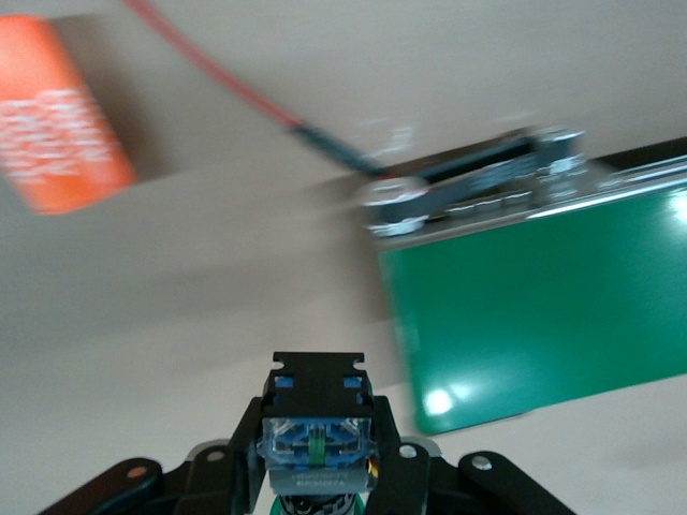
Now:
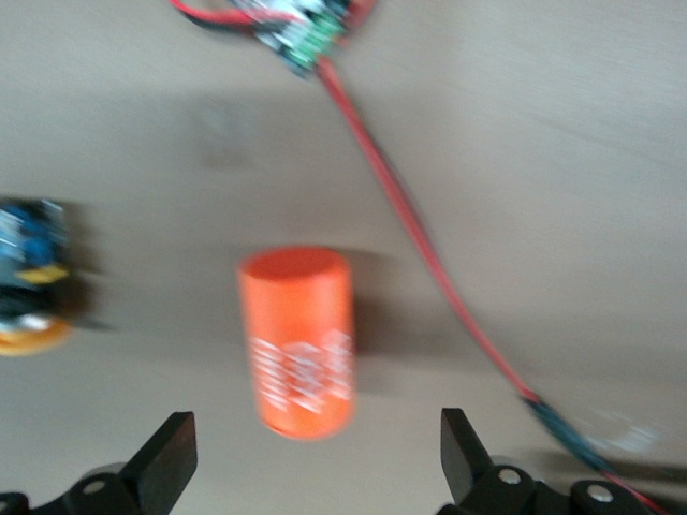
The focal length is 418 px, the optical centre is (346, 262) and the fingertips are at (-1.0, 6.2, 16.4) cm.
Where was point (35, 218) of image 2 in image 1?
out of view
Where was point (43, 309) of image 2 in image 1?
out of view
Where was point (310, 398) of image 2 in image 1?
[59, 162]
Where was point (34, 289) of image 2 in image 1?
out of view
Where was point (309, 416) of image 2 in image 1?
[68, 182]
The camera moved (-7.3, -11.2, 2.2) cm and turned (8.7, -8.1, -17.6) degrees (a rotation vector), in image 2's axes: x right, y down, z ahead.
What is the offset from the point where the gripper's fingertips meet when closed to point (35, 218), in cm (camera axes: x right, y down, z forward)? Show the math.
Match in image 1: out of view, so can't triangulate
Depth: about 21.0 cm
Right of the camera: about -15.8 cm
Down from the camera: about -2.2 cm
Offset = (right, down, depth) - fingertips = (-15.8, -2.2, 21.0) - (-1.0, 6.2, 16.4) = (-14.8, -8.4, 4.6) cm
Would the fingertips close on that exact spot? no
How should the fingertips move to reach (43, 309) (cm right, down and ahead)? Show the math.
Match in image 1: out of view, so can't triangulate
Depth: about 22.3 cm
Right of the camera: about -16.4 cm
Down from the camera: about 2.6 cm
Offset = (right, down, depth) - fingertips = (-16.4, 2.6, 22.3) - (-1.0, 6.2, 16.4) = (-15.4, -3.6, 5.9) cm
Would the fingertips close on that exact spot? no
